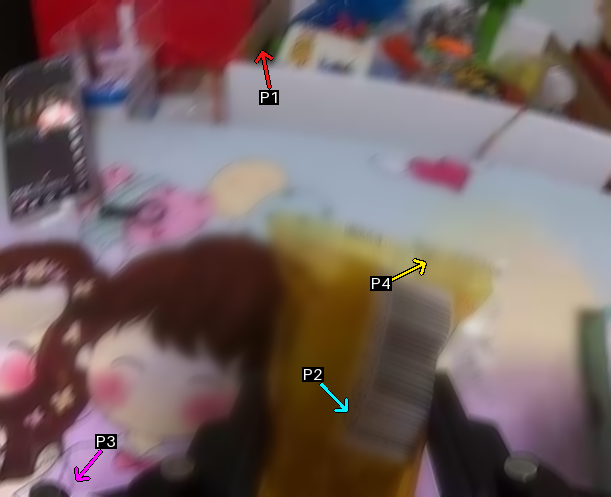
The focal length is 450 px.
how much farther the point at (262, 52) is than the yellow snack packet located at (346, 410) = 39.3cm
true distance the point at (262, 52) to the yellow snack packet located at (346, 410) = 47.7cm
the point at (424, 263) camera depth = 13.1cm
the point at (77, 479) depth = 18.9cm
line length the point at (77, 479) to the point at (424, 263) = 20.1cm
